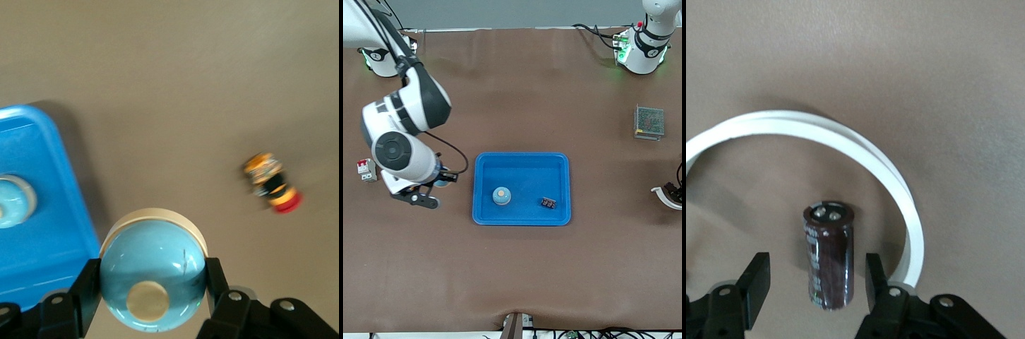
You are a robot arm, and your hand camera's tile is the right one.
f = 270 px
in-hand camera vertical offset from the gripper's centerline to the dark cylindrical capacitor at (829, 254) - 2 centimeters up
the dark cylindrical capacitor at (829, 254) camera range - 15 centimeters
